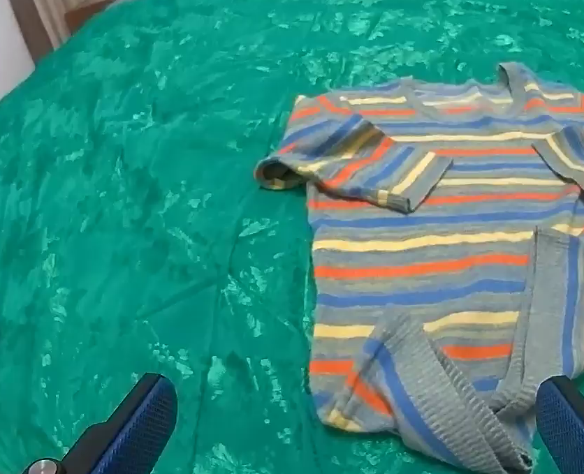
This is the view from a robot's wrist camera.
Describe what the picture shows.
A grey sweater with orange, blue and yellow stripes lies partly folded on a crinkled green cover, with two dark gripper fingertips at the bottom edge.
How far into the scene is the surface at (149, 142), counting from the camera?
~0.510 m.
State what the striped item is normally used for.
wearing on the upper body
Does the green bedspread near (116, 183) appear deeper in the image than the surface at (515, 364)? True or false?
True.
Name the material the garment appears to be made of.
knitted fabric
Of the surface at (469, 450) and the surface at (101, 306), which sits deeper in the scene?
The surface at (101, 306).
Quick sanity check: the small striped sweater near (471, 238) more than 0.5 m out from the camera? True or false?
False.
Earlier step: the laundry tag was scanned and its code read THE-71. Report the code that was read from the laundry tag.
THE-71
